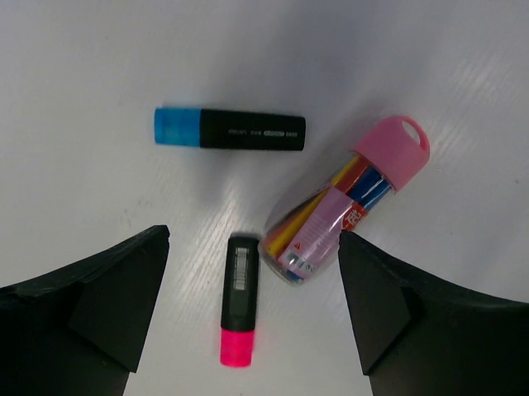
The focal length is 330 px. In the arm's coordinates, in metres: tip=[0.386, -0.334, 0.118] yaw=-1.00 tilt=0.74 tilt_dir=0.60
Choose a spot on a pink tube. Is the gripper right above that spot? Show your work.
Pink tube: at (346, 202)
Spot straight below the gripper: (260, 204)
Error right in the picture ≈ 0.056 m
Error up in the picture ≈ 0.008 m
Picture right, in the arm's axes = (cos(yaw), sin(yaw)) = (cos(-1.00), sin(-1.00)) = (0.540, -0.841)
Picture up, in the arm's axes = (-sin(yaw), cos(yaw)) = (0.841, 0.540)
Move = error right · picture right + error up · picture up = 0.056 · (0.540, -0.841) + 0.008 · (0.841, 0.540) = (0.037, -0.043) m
Target = tip + move = (0.386, -0.334) + (0.037, -0.043) = (0.423, -0.377) m
Distance to move = √(0.037² + (-0.043)²) = 0.057 m
Lined up (within 0.02 m)? 0.057 ≥ 0.02, so no
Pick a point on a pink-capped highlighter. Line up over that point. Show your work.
Pink-capped highlighter: at (240, 299)
Spot straight below the gripper: (260, 204)
Error right in the picture ≈ -0.015 m
Error up in the picture ≈ -0.071 m
Picture right, in the arm's axes = (cos(yaw), sin(yaw)) = (cos(-1.00), sin(-1.00)) = (0.540, -0.841)
Picture up, in the arm's axes = (-sin(yaw), cos(yaw)) = (0.841, 0.540)
Move = error right · picture right + error up · picture up = -0.015 · (0.540, -0.841) + (-0.071) · (0.841, 0.540) = (-0.068, -0.026) m
Target = tip + move = (0.386, -0.334) + (-0.068, -0.026) = (0.318, -0.360) m
Distance to move = √((-0.068)² + (-0.026)²) = 0.073 m
Lined up already (within 0.02 m)? 0.073 ≥ 0.02, so no
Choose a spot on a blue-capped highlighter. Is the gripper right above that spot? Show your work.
Blue-capped highlighter: at (230, 129)
Spot straight below the gripper: (260, 204)
Error right in the picture ≈ -0.021 m
Error up in the picture ≈ 0.055 m
Picture right, in the arm's axes = (cos(yaw), sin(yaw)) = (cos(-1.00), sin(-1.00)) = (0.540, -0.841)
Picture up, in the arm's axes = (-sin(yaw), cos(yaw)) = (0.841, 0.540)
Move = error right · picture right + error up · picture up = -0.021 · (0.540, -0.841) + 0.055 · (0.841, 0.540) = (0.035, 0.047) m
Target = tip + move = (0.386, -0.334) + (0.035, 0.047) = (0.421, -0.287) m
Distance to move = √(0.035² + 0.047²) = 0.059 m
Lined up (within 0.02 m)? 0.059 ≥ 0.02, so no
